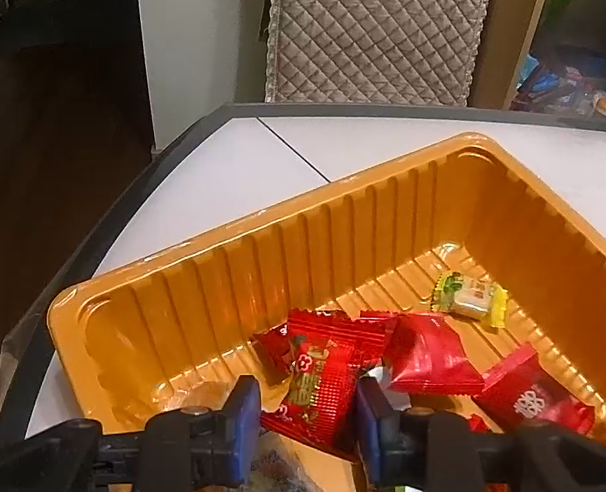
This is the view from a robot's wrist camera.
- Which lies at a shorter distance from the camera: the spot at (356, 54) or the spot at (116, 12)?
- It looks like the spot at (356, 54) is nearer.
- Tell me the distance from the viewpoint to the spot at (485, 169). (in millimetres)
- I'd estimate 310 mm.
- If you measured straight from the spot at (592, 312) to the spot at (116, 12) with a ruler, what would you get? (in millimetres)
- Roughly 2536 mm.
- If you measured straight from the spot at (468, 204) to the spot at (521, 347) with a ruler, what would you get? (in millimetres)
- Estimated: 99 mm.
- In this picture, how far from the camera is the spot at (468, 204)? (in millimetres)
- Approximately 323 mm.
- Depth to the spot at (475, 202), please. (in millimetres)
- That's 321 mm.
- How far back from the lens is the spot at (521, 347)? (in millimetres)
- It's 275 mm away.
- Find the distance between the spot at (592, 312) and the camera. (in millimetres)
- Roughly 269 mm from the viewpoint.
